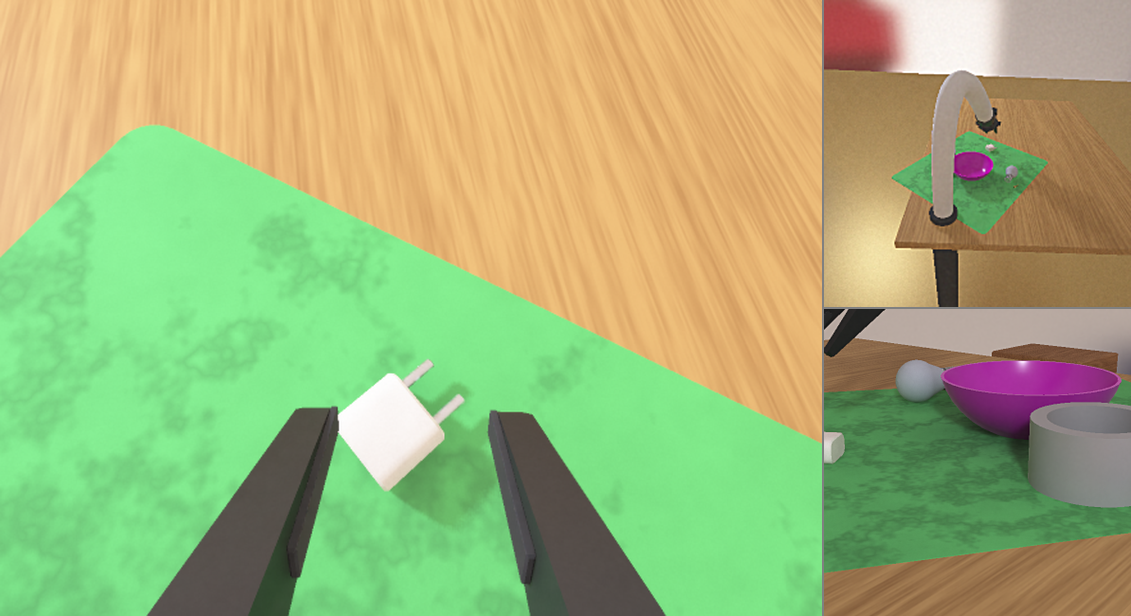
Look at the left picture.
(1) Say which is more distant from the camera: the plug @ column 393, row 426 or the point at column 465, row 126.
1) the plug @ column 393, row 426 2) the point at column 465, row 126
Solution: 2
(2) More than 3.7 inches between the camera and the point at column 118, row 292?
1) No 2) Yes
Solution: 2
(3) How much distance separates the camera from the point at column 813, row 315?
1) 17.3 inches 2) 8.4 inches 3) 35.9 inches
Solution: 2
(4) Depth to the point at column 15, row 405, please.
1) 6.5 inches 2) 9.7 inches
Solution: 1
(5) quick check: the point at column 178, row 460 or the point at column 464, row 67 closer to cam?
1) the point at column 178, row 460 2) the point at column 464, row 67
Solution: 1
